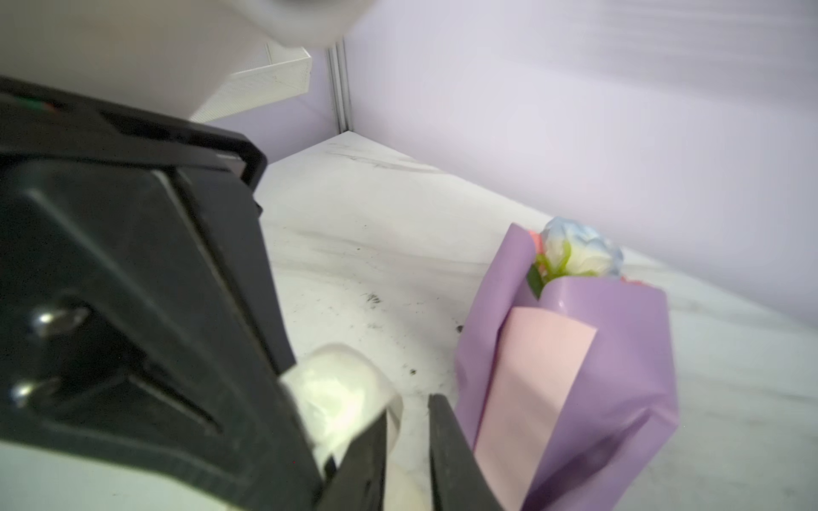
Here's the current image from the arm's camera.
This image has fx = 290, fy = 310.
How far must the arm move sideways so the gripper is aligned with the wrapping paper @ (617, 419), in m? A rough figure will do. Use a full sentence.
Seen from the wrist camera, the wrapping paper @ (617, 419) is offset from the fingertips by 0.14 m right.
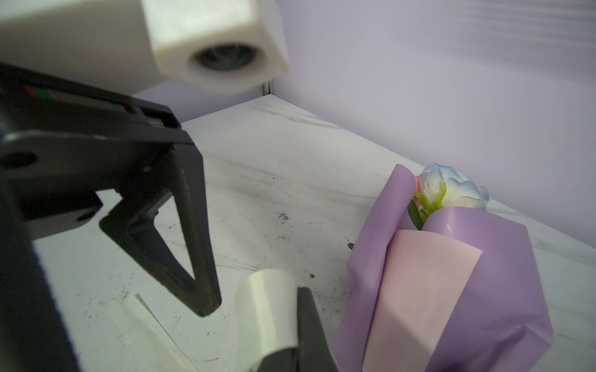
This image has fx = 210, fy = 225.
How far must the arm move sideways so the gripper is aligned with the wrapping paper @ (497, 334), in m? A rough figure will do. Use a full sentence.
Seen from the wrist camera, the wrapping paper @ (497, 334) is offset from the fingertips by 0.15 m right.
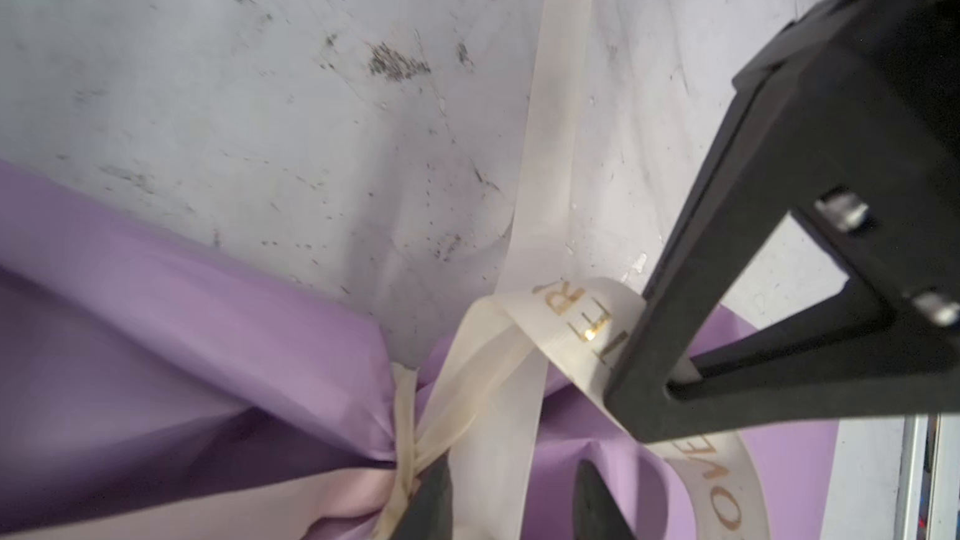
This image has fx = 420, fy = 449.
How far must the arm move sideways so the gripper is aligned with the lilac wrap @ (144, 377), in m? A rough figure will do. Use a full sentence.
Seen from the wrist camera, the lilac wrap @ (144, 377) is offset from the fingertips by 0.09 m left.
